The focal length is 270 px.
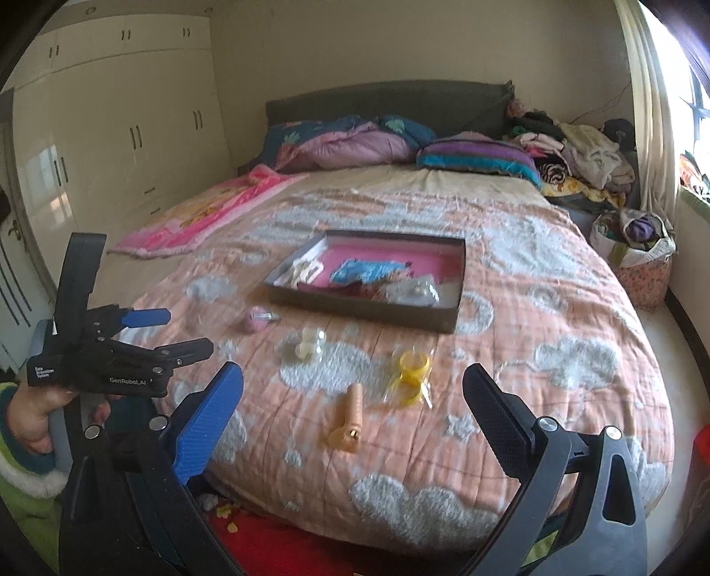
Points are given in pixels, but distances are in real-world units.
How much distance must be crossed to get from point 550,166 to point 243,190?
5.702ft

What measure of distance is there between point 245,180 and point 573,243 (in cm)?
166.8

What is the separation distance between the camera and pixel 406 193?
83.7 cm

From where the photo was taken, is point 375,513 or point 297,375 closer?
point 375,513

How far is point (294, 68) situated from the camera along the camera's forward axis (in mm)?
1903

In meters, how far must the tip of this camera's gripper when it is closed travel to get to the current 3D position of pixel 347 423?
0.150

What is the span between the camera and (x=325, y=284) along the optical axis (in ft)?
1.513

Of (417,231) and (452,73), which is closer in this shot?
(417,231)

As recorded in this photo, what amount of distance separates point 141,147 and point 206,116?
0.887 metres

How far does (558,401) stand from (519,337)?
10.6 centimetres

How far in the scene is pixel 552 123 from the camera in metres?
1.269

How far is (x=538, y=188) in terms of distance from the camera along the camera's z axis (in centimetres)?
103.5

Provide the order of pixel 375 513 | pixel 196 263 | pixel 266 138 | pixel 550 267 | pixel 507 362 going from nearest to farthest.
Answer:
pixel 375 513, pixel 507 362, pixel 550 267, pixel 196 263, pixel 266 138

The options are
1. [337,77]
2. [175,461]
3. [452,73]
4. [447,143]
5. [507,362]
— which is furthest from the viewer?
[337,77]

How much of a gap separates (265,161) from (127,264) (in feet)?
3.393

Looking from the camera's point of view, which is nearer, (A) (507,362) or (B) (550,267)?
(A) (507,362)

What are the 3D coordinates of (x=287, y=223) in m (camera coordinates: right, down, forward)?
(-0.182, -0.185, 0.729)

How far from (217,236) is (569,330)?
896 millimetres

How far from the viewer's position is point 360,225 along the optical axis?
2.190ft

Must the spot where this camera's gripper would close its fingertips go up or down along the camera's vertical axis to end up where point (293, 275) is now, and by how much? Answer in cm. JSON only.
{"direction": "up", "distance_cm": 6.4}

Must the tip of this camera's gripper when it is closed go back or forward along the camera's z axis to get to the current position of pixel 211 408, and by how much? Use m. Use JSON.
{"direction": "back", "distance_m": 0.047}

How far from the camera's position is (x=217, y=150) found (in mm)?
2465

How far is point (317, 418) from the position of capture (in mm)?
266

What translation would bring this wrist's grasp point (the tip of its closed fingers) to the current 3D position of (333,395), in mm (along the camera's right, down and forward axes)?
(-23, 82, 161)

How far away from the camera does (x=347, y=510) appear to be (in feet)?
0.672

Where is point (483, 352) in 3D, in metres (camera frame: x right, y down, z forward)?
(0.161, 0.076, 0.304)

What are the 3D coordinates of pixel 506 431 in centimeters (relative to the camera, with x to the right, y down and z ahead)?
(5.1, 4.7, 7.1)
